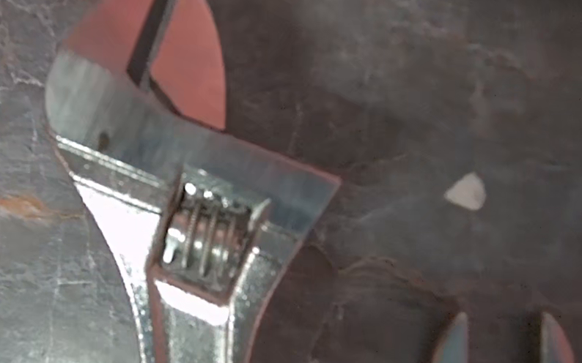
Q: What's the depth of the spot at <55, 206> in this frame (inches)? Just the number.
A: 5.1
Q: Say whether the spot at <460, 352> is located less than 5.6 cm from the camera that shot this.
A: no
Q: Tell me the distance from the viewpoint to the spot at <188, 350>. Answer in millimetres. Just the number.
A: 82
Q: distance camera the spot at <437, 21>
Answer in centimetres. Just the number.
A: 14.1
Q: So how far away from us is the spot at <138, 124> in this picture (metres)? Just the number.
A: 0.089
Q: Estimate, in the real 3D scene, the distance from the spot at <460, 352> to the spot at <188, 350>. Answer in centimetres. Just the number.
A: 7.9
